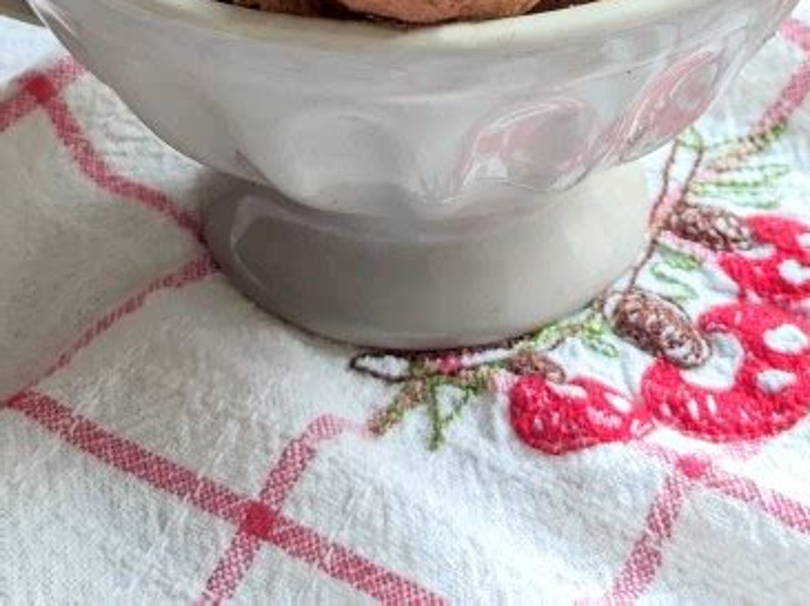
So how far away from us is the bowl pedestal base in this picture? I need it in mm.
347 mm
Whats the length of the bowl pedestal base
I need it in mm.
52 mm
